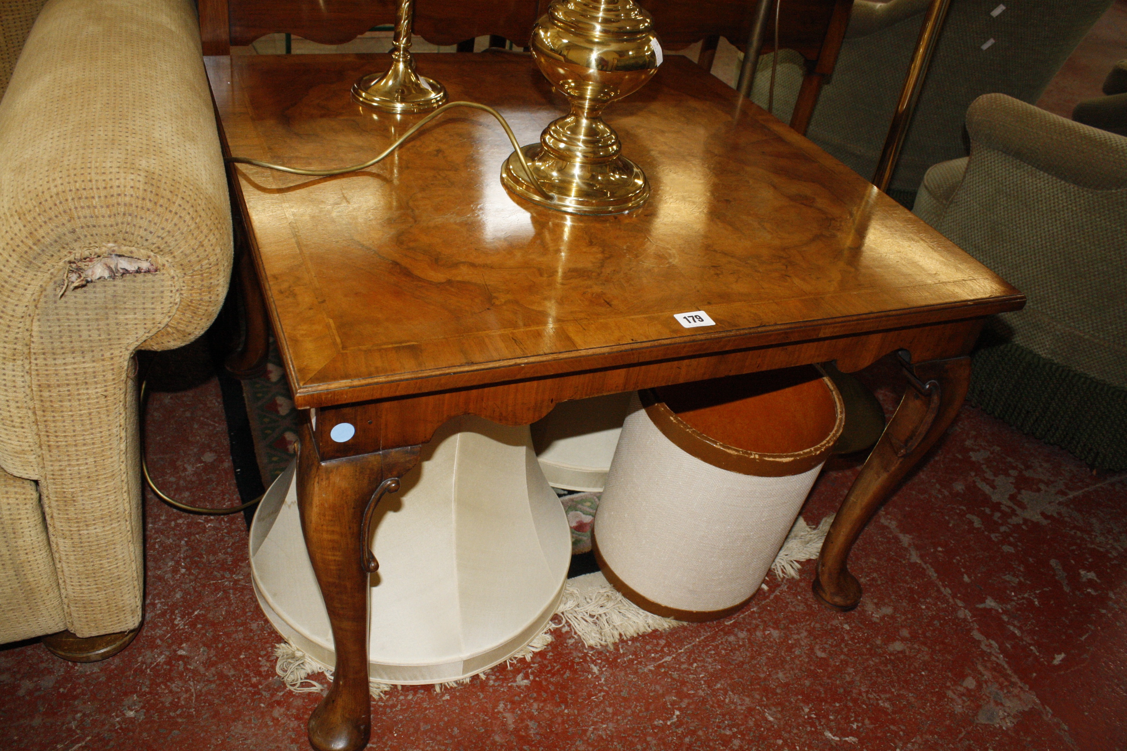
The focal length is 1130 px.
**For this image, determine the depth of the table apron. Reply in plain English.**
The table apron appears at a camera distance of 113.4 cm.

**Depth reading at the burr walnut table top? Reply in plain English.**
From where the picture was taken, the burr walnut table top is about 117.8 cm away.

**The table apron or the white fabric lampshade at pixel (433, 559) bigger? Reply in plain English.**
Between the white fabric lampshade at pixel (433, 559) and the table apron, the bigger item is the table apron.

**What distance separates the white fabric lampshade at pixel (433, 559) from the camera? Reply in plain English.**
The camera sees the white fabric lampshade at pixel (433, 559) at a depth of 139.7 cm.

